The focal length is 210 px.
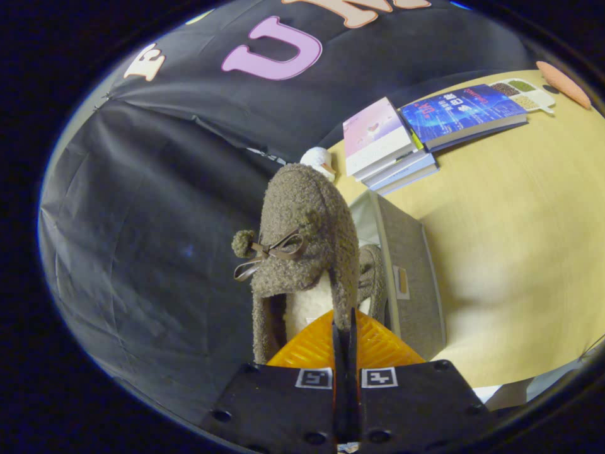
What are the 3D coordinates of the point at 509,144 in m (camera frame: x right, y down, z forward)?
(0.363, -0.191, 0.201)

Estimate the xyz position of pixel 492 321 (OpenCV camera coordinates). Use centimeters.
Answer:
(26.6, 16.0, 17.2)

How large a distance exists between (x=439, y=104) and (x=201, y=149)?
86.7 centimetres

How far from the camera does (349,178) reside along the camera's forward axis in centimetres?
57.0

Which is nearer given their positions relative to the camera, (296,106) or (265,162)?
(296,106)

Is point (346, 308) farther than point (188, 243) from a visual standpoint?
No

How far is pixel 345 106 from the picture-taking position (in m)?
0.645

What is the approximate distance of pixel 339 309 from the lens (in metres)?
0.116

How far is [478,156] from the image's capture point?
0.857 ft

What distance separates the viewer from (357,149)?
0.420 metres

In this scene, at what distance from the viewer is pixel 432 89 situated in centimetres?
45.7

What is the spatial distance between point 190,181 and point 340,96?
66.8cm

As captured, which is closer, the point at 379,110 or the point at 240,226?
the point at 379,110

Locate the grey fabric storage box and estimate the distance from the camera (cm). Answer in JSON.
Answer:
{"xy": [411, 277], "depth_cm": 20.9}

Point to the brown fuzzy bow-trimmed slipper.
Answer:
(304, 233)

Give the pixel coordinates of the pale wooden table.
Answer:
(537, 239)

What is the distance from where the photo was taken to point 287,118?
2.414 feet

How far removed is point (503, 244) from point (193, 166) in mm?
979

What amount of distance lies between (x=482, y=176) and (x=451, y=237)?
144 millimetres

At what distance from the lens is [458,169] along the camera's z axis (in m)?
0.296
